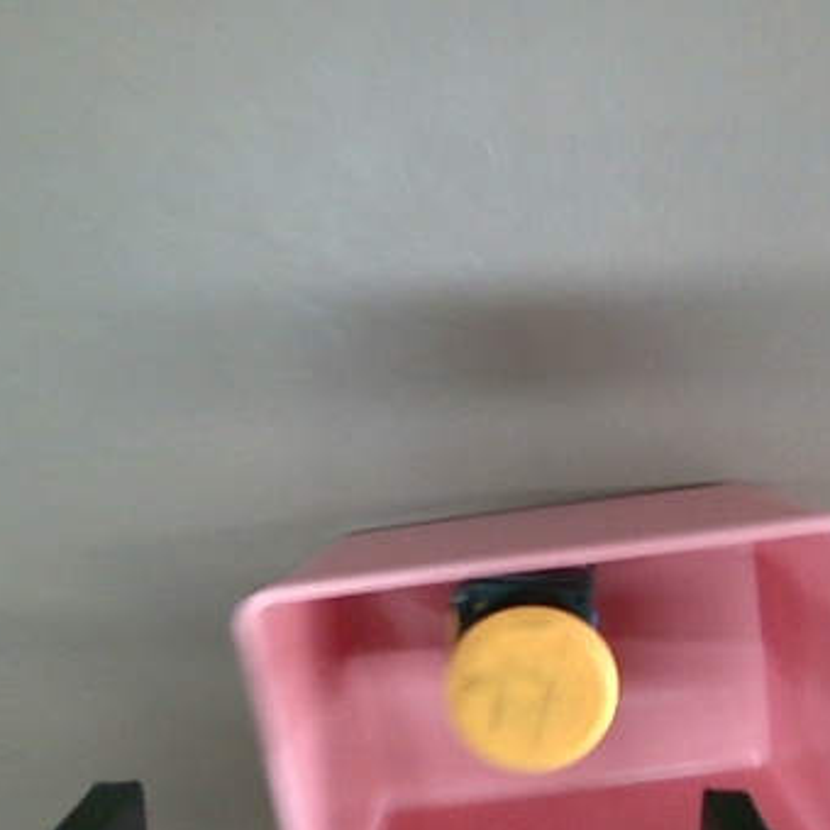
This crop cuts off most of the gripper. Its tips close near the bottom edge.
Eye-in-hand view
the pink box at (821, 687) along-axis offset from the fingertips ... 3.8 inches.
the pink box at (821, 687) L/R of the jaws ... Right.
